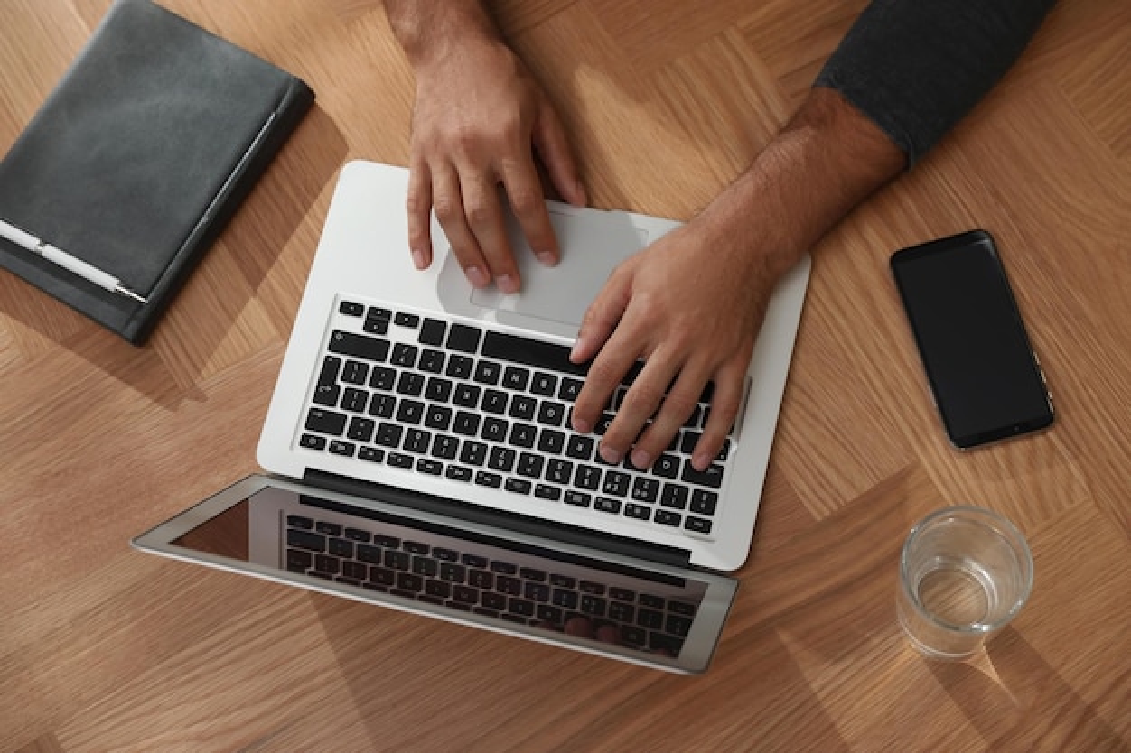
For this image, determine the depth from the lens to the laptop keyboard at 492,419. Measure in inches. ~46.6in
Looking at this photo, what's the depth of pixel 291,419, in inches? ~47.6in
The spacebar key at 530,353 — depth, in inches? ~47.0in
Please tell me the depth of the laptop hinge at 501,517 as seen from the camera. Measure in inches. ~46.4in
